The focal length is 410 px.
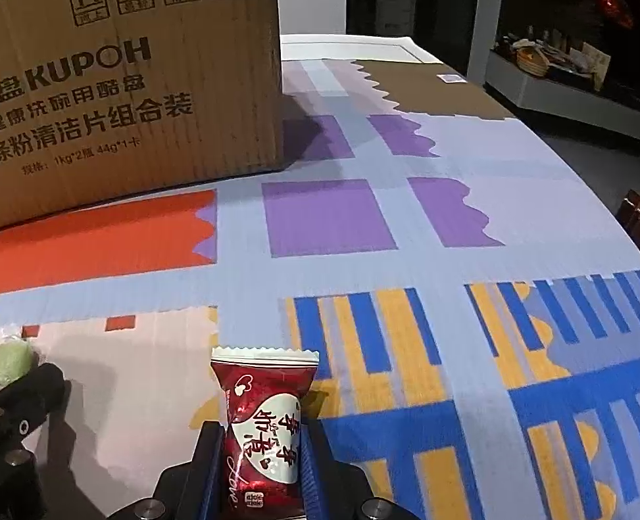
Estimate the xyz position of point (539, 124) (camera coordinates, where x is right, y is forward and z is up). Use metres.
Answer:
(1.308, 2.068, 0.838)

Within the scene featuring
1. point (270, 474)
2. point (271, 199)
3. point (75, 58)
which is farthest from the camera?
point (271, 199)

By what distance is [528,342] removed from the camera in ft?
0.543

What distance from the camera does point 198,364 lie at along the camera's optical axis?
14.9cm

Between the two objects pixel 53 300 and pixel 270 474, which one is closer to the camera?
pixel 270 474

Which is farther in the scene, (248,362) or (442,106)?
(442,106)

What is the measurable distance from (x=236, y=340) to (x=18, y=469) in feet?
0.329

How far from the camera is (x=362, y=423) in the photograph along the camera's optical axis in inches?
5.34

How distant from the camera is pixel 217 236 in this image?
0.202 m

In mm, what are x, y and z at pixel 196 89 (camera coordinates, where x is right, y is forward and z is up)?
(-59, 188, 90)

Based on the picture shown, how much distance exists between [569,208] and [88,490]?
1.035ft

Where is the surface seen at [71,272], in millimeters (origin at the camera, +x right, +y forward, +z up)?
(-127, 181, -3)

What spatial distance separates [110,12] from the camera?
0.145m

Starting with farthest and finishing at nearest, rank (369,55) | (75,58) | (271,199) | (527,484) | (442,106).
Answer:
(369,55) → (442,106) → (271,199) → (75,58) → (527,484)

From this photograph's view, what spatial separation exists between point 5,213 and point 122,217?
0.271 ft

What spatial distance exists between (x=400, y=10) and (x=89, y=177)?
3511 millimetres

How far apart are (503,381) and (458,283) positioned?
0.175 feet

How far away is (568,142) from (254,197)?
2591mm

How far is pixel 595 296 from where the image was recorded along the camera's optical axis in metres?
0.189

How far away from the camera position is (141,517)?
6.0 cm

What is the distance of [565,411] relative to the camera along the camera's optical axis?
0.141 metres

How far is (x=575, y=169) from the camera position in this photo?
1.877m
